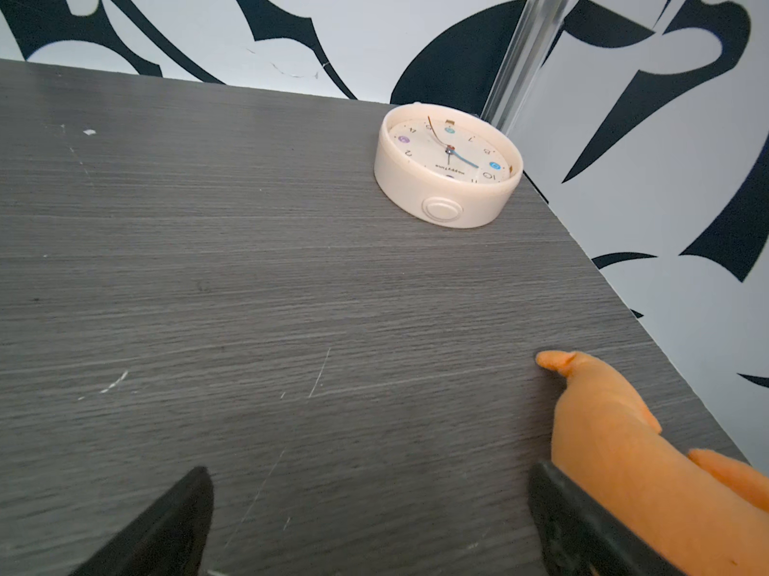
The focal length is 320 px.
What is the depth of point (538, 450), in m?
0.162
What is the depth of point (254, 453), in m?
0.138
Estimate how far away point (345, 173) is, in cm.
28.3
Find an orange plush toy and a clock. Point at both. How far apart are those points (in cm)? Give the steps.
Orange plush toy: at (712, 514), depth ≈ 9.9 cm
Clock: at (446, 162), depth ≈ 25.9 cm
Difference in the image plane ≈ 16.7 cm
Depth difference = 25.9 − 9.9 = 16.0 cm
Total distance = √(difference in the image plane² + depth difference²) = √(16.7² + 16.0²) = 23.1 cm
